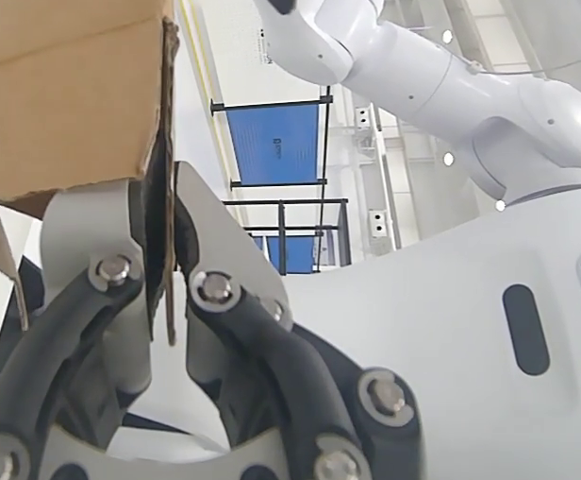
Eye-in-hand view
Out of pixel (400, 328) and pixel (579, 305), which one is the farther away? -> pixel (400, 328)
Please report the distance between the lens and pixel (389, 163). -> roughly 19.5 ft
What's the camera depth reading for pixel (421, 184)? -> roughly 19.2 ft
Tell me the distance from the camera to pixel (224, 82). -> roughly 13.5 ft
Relative to the camera, is pixel (292, 335) farther off than pixel (248, 189)? -> no
